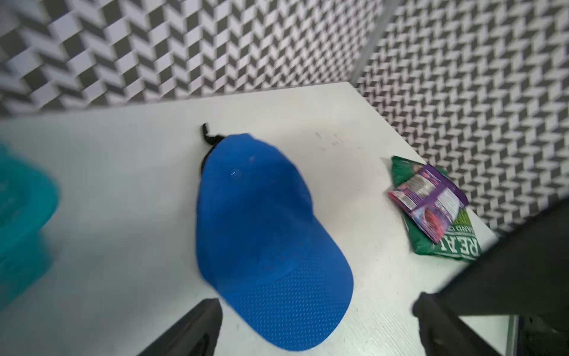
Tell me if the spot at 118,33 is nearer to the camera than 19 inches.
A: Yes B: No
A: Yes
For this image, determine the depth of the spot at 407,94.
A: 7.1 inches B: 10.8 inches C: 16.4 inches D: 25.0 inches
D: 25.0 inches
Camera-to-spot at 345,241 range?
A: 2.2 inches B: 13.9 inches C: 4.0 inches D: 7.5 inches
B: 13.9 inches
what depth is the spot at 381,233 at
A: 41.9 inches B: 15.5 inches C: 25.5 inches
B: 15.5 inches
